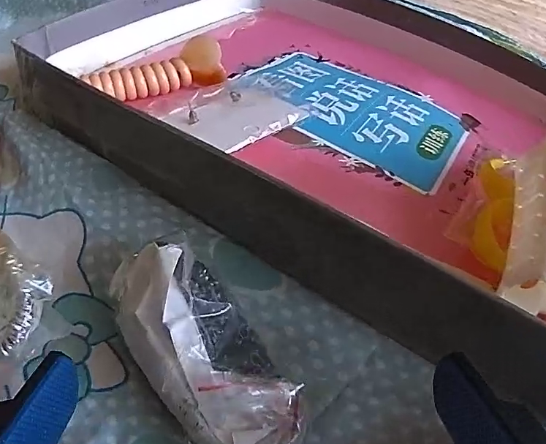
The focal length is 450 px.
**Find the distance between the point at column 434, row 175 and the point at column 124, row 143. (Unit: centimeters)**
Roughly 13.9cm in a straight line.

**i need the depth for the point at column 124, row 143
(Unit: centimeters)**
About 16.8cm from the camera.

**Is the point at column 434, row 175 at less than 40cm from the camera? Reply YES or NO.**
YES.

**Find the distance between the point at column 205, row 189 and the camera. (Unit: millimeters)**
Close to 155mm.

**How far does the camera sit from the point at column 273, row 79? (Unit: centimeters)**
I'd estimate 24.3cm.

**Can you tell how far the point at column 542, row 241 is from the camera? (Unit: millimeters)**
130mm or so.

